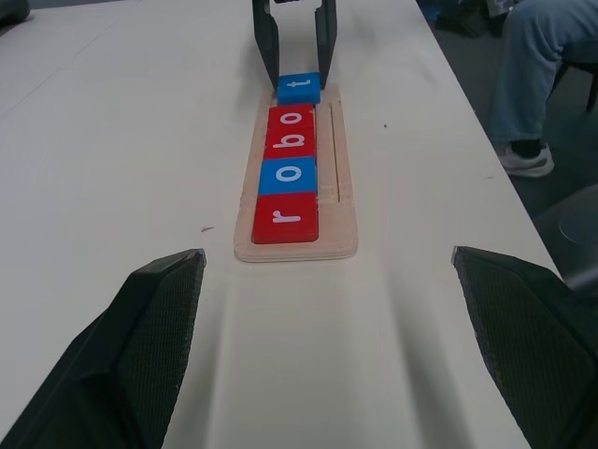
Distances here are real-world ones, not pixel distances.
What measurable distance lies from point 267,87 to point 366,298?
215mm

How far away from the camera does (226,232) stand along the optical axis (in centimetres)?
20.1

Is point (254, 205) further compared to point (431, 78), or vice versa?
point (431, 78)

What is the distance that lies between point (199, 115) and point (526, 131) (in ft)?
3.351

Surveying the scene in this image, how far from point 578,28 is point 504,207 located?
1.024 metres

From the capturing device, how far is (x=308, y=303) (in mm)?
166

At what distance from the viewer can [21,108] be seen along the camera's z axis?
332 millimetres

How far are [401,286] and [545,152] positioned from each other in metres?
1.143

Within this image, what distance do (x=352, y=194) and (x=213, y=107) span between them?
153mm

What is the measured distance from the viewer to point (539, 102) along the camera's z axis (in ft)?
3.181

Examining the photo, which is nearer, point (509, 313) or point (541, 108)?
point (509, 313)

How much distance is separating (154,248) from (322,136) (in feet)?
0.425

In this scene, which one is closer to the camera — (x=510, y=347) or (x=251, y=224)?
(x=510, y=347)

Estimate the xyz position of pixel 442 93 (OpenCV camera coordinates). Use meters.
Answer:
(0.109, -0.102, 0.280)

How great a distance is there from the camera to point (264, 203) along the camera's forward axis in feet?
0.655

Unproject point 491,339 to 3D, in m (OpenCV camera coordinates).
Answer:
(0.044, 0.026, 0.085)

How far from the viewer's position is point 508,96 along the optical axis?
38.94 inches

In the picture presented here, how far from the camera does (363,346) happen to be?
0.150m

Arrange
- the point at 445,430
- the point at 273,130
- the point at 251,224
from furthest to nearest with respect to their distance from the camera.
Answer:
1. the point at 273,130
2. the point at 251,224
3. the point at 445,430

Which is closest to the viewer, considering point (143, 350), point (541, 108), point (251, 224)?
point (143, 350)

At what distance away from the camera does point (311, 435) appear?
130mm

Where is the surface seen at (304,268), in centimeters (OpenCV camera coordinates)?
(0.2, 2.0, 18.0)

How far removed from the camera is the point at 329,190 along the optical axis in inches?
8.31
